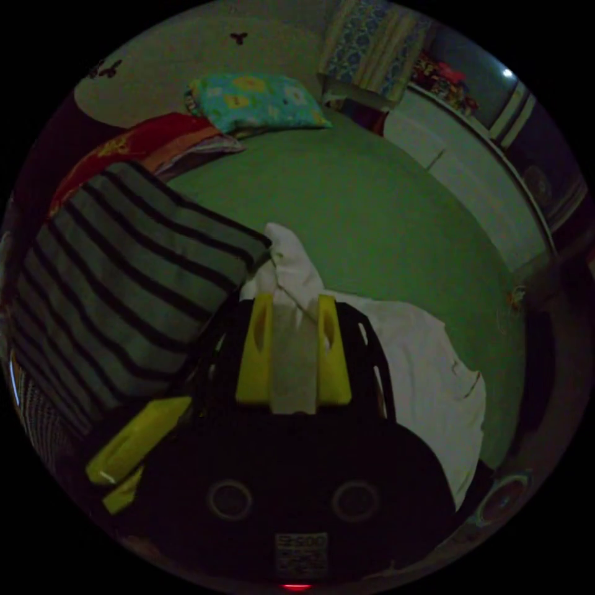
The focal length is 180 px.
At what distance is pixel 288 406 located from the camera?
0.590 ft

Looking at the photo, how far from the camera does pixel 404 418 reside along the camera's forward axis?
19.9 centimetres

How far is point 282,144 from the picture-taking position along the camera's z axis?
40.4cm

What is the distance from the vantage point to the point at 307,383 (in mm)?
193

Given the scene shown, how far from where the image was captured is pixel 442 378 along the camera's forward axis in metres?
0.234

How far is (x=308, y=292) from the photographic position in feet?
0.689

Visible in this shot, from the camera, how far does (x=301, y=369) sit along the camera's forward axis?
195 millimetres

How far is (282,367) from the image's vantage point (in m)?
0.192
